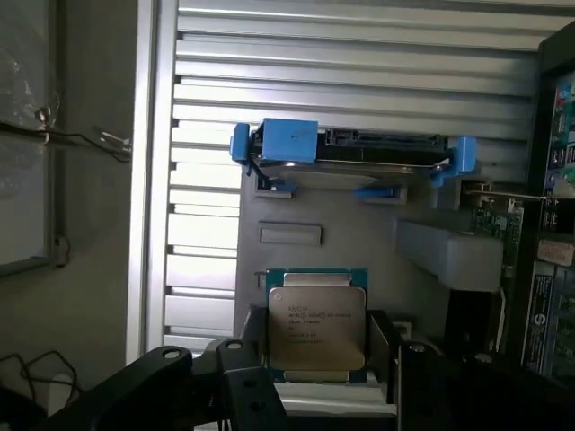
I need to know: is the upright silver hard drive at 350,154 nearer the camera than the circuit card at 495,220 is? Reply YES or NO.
YES

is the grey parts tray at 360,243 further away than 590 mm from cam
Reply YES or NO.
NO

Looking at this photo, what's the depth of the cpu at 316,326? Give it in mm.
137

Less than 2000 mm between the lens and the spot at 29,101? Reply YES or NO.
YES

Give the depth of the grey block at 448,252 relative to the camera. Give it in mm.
191

